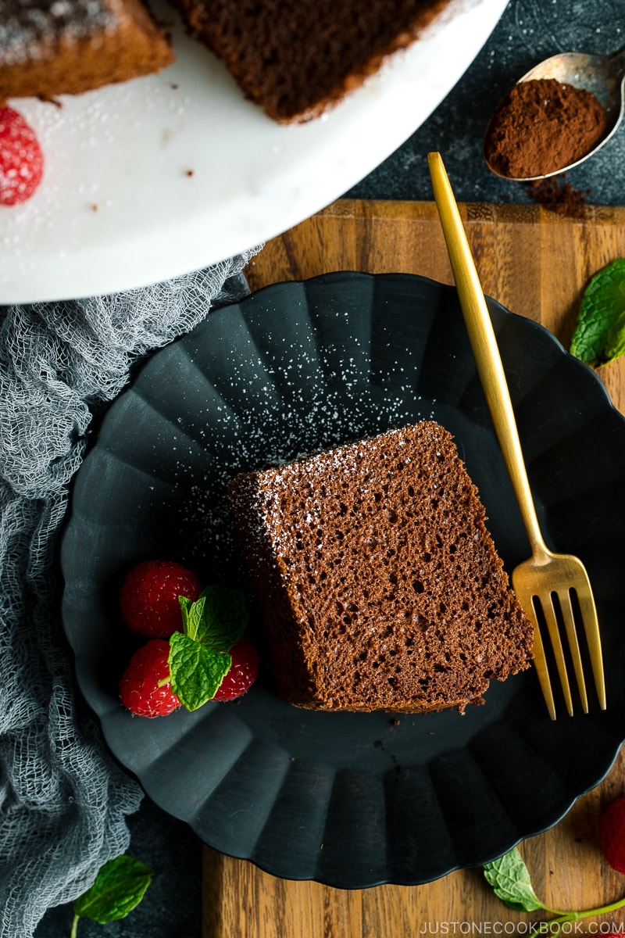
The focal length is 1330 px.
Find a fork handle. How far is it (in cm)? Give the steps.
Location: (483, 347)
Edge pixels: (433, 153), (540, 553)
Size in the image = √((540 - 433)² + (553 - 153)²) = 414 px
Real size ≈ 12.9 cm
Depth = focal length · real size / size in the image = 1330 · 12.9 / 414 = 41.4 cm
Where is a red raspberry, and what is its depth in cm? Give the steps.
Location: (156, 596)
Edge pixels: (132, 629), (180, 566)
Size in the image = √((180 - 132)² + (629 - 566)²) = 79 px
Real size ≈ 2.4 cm
Depth = focal length · real size / size in the image = 1330 · 2.4 / 79 = 40.4 cm
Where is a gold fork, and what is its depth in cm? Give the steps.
Location: (544, 566)
Edge pixels: (432, 153), (587, 711)
Size in the image = √((587 - 432)² + (711 - 153)²) = 579 px
Real size ≈ 18.4 cm
Depth = focal length · real size / size in the image = 1330 · 18.4 / 579 = 42.3 cm
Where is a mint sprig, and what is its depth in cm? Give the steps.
Location: (205, 643)
Edge pixels: (183, 707), (225, 587)
Size in the image = √((225 - 183)² + (707 - 587)²) = 127 px
Real size ≈ 3.8 cm
Depth = focal length · real size / size in the image = 1330 · 3.8 / 127 = 39.8 cm
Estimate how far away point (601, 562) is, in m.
0.430
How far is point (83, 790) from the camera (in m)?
0.421
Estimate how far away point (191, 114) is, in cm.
30.8
